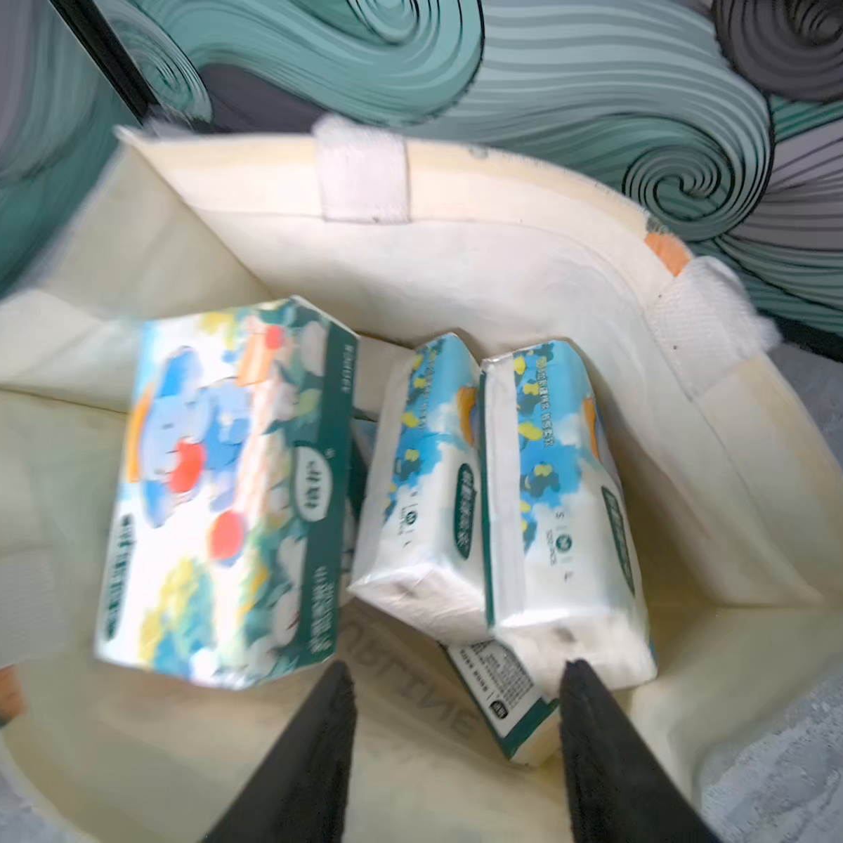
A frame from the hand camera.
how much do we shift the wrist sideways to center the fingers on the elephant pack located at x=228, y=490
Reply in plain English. To be in line with the elephant pack located at x=228, y=490, the fingertips should slide 3.4 in left.
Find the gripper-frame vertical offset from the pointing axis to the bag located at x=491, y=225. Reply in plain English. For the arm to point straight at the bag located at x=491, y=225, its up/down shift in the gripper's frame is 2.6 in up.
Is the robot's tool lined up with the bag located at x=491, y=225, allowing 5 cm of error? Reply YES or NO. NO.
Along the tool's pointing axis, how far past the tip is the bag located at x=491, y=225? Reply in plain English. The approach-axis offset between the TCP and the bag located at x=491, y=225 is 6.2 in.
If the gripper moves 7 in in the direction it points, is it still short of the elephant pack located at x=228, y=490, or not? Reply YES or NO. NO.
